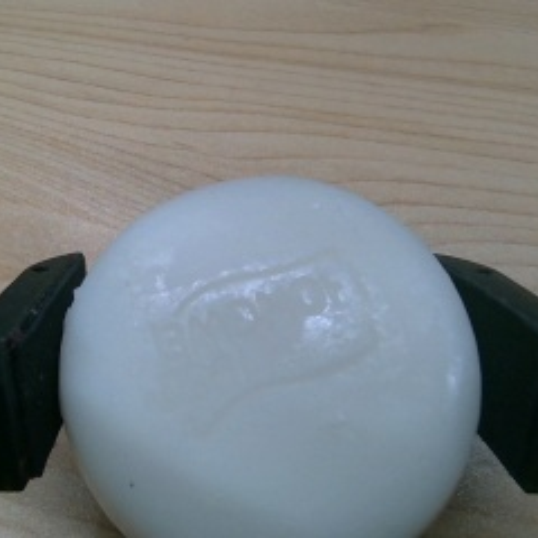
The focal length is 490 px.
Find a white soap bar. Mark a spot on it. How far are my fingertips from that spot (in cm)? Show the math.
Where the fingertips would meet: pixel (252, 306), depth ~ 11.2 cm
White soap bar: pixel (270, 366), depth ~ 6.9 cm
Forward = object depth - fingertip depth = 6.9 - 11.2 = -4.3 cm
Right of the fingertips ~ -0.1 cm
Down from the fingertips ~ 0.5 cm
Distance = sqrt(forward**2 + right**2 + down**2) = sqrt((-4.3)**2 + (-0.1)**2 + 0.5**2) = 4.3 cm
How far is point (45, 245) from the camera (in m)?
0.12
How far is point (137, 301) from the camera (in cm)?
7.5
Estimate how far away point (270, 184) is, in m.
0.08
